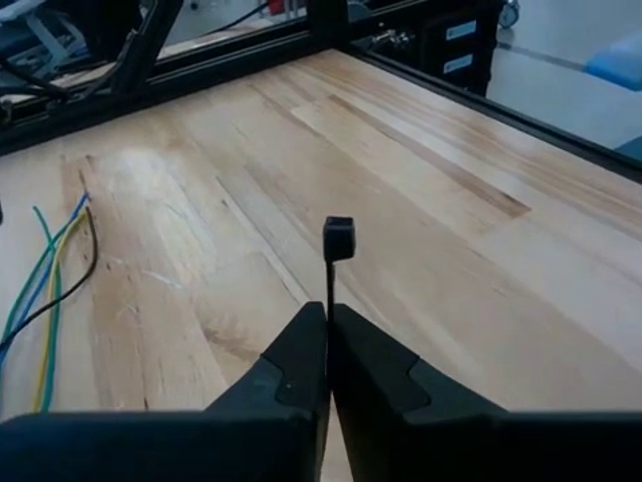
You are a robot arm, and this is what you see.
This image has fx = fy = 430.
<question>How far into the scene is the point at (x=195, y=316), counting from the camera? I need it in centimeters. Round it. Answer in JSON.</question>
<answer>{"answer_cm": 21}</answer>
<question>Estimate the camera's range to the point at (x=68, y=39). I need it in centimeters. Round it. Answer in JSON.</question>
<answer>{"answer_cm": 181}</answer>
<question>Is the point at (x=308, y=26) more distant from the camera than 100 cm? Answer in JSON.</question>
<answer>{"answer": false}</answer>
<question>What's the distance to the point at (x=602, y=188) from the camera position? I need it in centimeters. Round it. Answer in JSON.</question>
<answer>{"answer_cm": 25}</answer>
